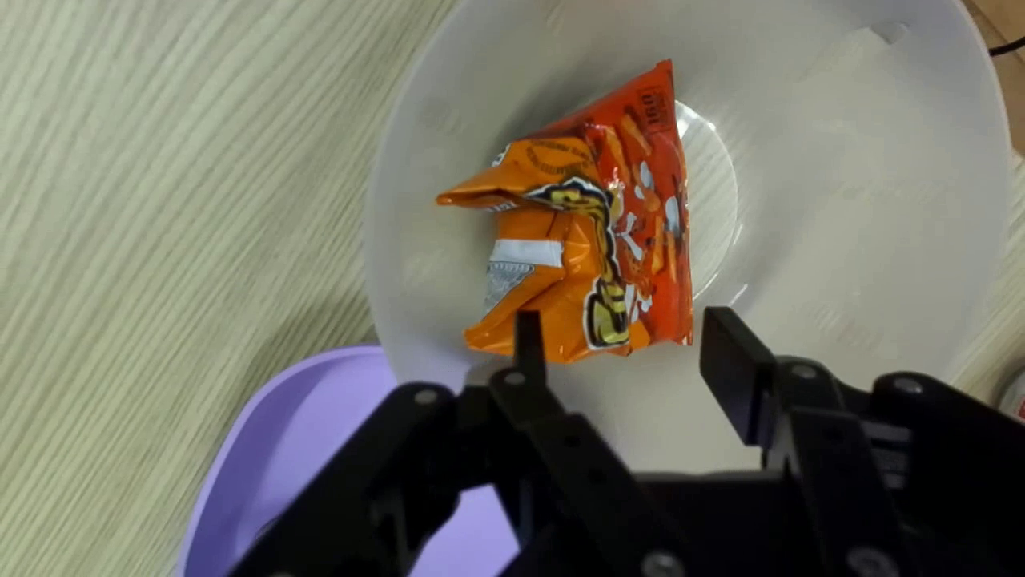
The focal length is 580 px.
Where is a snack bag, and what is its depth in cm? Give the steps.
Pixel: (588, 233)
Edges: (553, 124), (586, 356)
Size in the image = sqrt((586 - 553)**2 + (356 - 124)**2) = 234 px
Actual size ~ 8.1 cm
Depth = focal length * actual size / size in the image = 580 * 8.1 / 234 = 20.1 cm
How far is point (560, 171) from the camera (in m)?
0.189
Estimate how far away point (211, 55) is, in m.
0.229
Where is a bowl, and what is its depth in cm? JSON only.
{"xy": [865, 241], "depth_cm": 24.0}
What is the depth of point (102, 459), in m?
0.267
